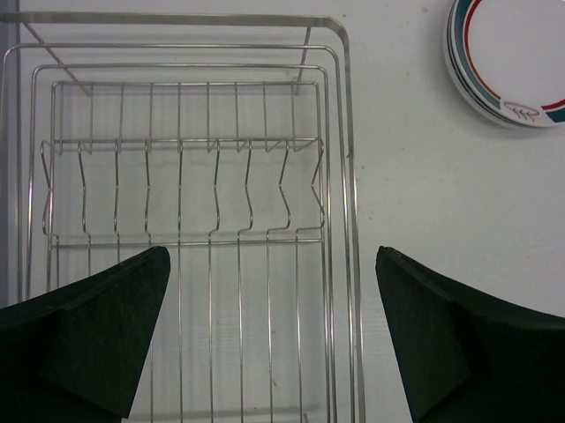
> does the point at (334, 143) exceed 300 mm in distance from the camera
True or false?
true
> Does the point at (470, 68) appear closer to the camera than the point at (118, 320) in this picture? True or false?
false
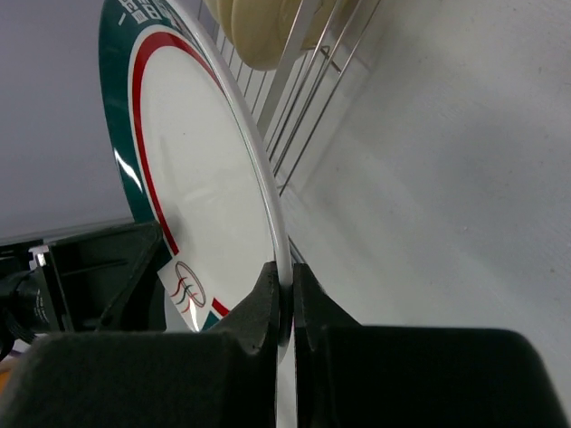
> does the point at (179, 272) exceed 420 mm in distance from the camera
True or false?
false
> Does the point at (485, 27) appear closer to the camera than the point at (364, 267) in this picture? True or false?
true
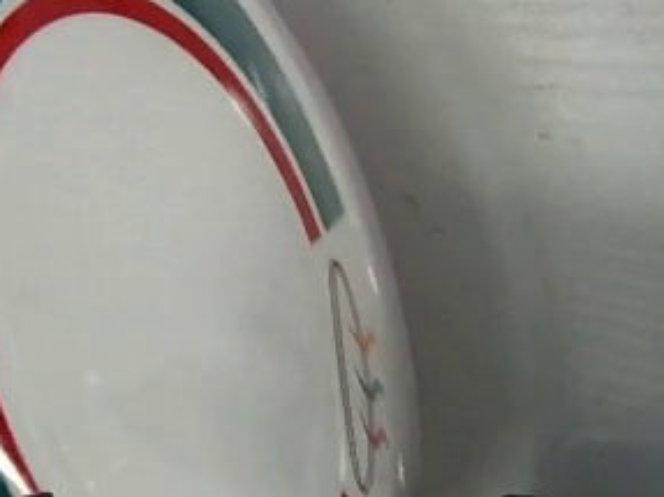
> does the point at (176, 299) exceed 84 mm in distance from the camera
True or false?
true
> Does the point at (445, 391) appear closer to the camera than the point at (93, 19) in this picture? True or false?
true
